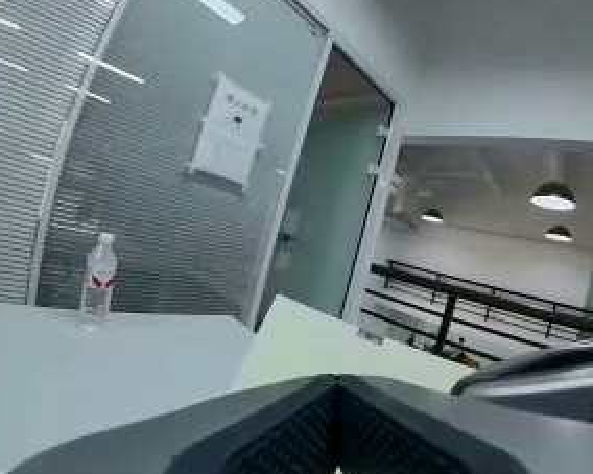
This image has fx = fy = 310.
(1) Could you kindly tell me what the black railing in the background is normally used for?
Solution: Keeping people from falling.
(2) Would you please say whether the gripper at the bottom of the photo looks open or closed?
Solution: The gripper looks closed, as its two dark fingers meet in the middle.
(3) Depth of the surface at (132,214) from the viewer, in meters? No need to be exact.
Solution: Roughly 1.2m from the viewpoint.
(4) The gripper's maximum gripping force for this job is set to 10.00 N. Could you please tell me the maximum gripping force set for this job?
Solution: The maximum gripping force is set to 10.00 N.
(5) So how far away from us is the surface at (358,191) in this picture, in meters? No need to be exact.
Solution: 2.3m or so.
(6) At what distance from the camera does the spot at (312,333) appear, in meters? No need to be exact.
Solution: Close to 0.4m.
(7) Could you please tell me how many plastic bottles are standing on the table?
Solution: There is one plastic bottle on the table.
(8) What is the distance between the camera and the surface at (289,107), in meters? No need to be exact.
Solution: 1.6m or so.
